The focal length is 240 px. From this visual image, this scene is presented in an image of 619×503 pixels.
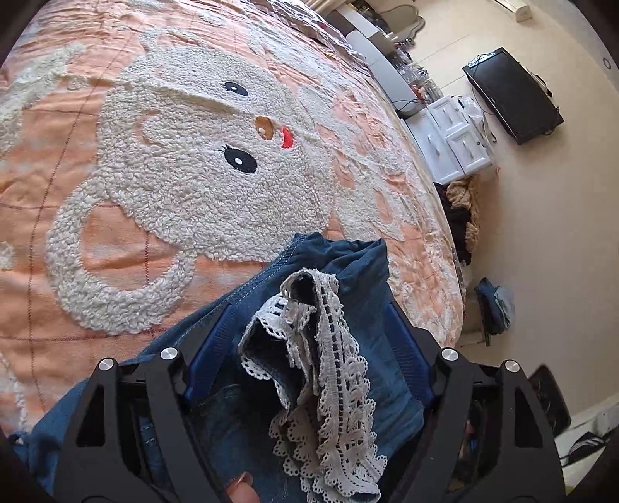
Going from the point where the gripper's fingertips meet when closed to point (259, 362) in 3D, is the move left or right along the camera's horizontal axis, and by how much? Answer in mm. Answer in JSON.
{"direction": "left", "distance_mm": 24}

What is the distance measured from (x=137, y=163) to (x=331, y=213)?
0.625 ft

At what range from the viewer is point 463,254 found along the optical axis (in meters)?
1.116

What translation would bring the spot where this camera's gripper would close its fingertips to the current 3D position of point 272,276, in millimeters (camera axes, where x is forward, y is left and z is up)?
(29, 25, 14)

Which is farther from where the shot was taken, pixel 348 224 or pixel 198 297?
pixel 348 224

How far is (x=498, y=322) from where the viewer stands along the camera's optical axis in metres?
1.041

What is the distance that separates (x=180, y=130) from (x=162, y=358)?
0.555 feet

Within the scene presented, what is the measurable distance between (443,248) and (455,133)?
107.9cm

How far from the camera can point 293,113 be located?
0.275 m

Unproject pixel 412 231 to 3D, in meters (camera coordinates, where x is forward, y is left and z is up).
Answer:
(0.404, -0.187, 0.028)

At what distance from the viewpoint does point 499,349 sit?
123.0cm

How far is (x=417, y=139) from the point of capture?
134.9 centimetres

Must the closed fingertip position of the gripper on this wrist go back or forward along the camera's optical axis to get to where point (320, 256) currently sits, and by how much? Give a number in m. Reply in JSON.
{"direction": "forward", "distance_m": 0.054}

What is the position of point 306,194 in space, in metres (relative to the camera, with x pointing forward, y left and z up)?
(0.233, 0.002, 0.052)

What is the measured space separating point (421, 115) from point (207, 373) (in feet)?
5.732

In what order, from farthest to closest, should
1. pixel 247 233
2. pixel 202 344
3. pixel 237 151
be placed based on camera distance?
pixel 237 151
pixel 247 233
pixel 202 344

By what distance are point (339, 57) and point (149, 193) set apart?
31.80 inches

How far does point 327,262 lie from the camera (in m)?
0.188

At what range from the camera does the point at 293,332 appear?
111mm

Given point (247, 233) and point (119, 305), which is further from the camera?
point (247, 233)

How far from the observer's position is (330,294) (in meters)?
0.129

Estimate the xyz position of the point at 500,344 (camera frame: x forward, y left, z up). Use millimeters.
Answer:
(1227, -1423, -726)

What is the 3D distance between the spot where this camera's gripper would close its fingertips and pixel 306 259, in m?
0.053

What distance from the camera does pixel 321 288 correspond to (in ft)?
0.417

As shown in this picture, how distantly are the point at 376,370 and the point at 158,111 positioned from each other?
284mm

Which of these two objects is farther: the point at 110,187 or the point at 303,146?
the point at 303,146

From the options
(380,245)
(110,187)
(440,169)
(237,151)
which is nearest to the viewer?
(110,187)
